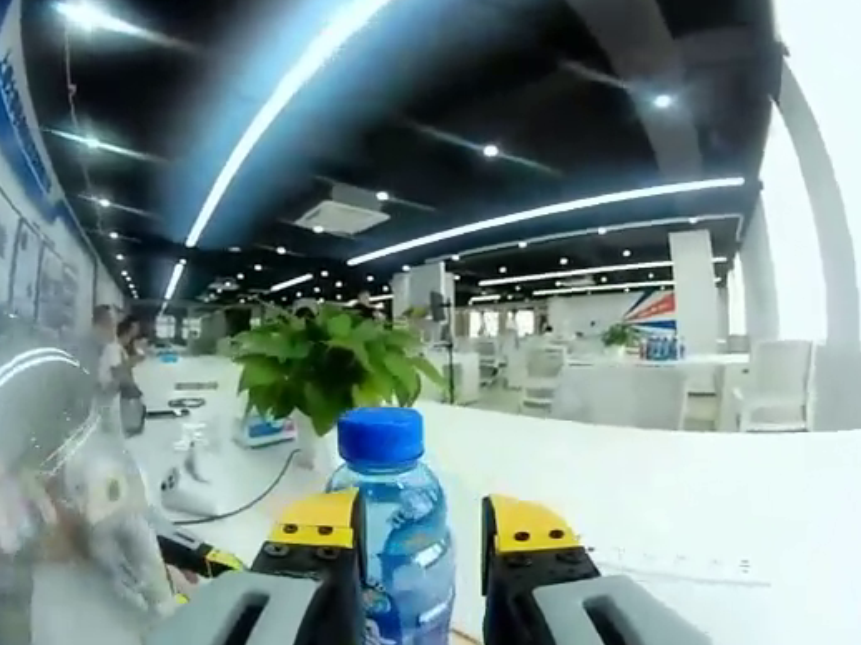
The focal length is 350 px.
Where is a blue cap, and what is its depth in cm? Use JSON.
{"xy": [373, 434], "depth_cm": 14.1}
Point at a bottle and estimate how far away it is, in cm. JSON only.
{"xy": [409, 562], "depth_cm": 13.0}
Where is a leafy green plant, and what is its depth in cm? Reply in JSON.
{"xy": [333, 363], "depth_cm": 55.4}
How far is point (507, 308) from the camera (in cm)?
501.9
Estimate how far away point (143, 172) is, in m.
2.606
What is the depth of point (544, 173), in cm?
325.7
